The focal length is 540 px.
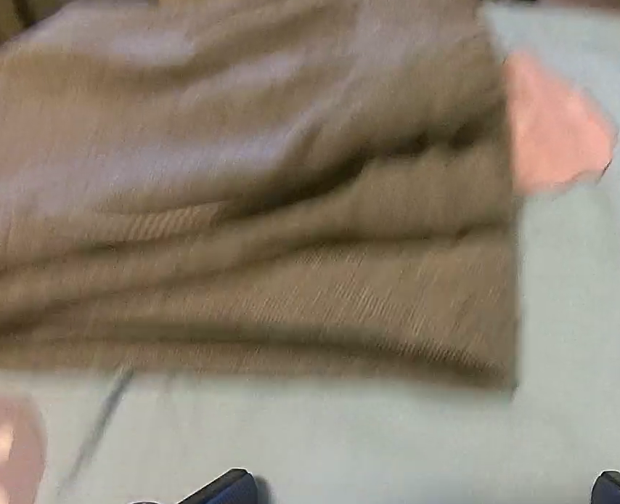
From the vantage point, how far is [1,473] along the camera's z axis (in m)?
0.184

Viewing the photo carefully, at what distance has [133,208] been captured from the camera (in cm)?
18.5

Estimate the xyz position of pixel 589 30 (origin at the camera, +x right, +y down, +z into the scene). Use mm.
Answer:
(231, -207, 408)

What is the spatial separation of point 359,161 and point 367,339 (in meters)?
0.060

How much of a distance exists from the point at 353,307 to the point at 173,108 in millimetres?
148

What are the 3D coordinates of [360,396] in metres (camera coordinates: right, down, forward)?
(0.017, 0.049, 0.181)

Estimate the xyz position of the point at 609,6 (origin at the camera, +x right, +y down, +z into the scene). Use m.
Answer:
(0.607, -0.570, 0.976)

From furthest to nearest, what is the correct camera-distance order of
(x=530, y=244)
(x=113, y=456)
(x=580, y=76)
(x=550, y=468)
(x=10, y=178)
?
(x=580, y=76), (x=10, y=178), (x=530, y=244), (x=113, y=456), (x=550, y=468)

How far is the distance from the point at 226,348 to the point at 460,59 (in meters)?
0.131

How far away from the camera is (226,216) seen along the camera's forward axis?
0.184m

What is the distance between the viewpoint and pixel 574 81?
32.6 cm

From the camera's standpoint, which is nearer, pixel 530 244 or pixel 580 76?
pixel 530 244

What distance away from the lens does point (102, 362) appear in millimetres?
204

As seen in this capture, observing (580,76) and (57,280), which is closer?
(57,280)

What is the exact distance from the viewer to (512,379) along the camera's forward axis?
17.5 centimetres

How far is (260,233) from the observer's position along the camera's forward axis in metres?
0.185

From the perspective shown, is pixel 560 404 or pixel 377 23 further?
pixel 377 23

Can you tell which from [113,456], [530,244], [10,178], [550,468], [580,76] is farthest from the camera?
[580,76]

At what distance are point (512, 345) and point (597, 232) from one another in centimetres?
9.1

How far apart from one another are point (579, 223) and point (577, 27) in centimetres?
28.8

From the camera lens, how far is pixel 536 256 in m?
0.214

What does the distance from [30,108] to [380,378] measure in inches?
10.13

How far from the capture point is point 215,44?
0.870 ft
